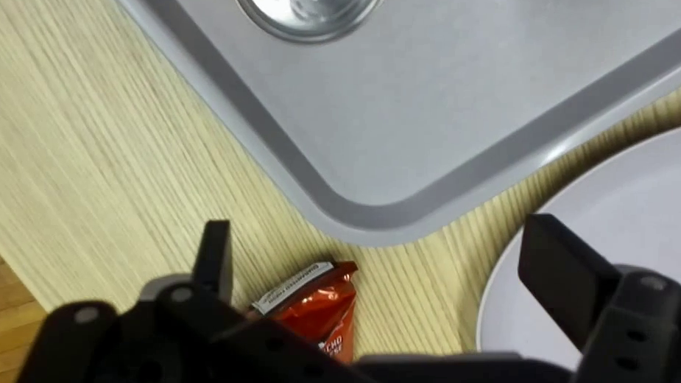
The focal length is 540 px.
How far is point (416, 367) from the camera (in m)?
0.09
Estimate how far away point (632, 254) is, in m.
0.33
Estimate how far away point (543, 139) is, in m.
0.29
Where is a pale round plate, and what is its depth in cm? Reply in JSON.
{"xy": [651, 207], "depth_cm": 31.9}
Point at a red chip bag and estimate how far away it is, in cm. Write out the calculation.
Pixel: (311, 303)
Edges: (251, 307), (353, 312)
Apparent size = sqrt((353 - 251)^2 + (312 - 307)^2) = 102 px
True size: about 6.2 cm
Depth = focal length * true size / apparent size = 540 * 6.2 / 102 = 32.8 cm
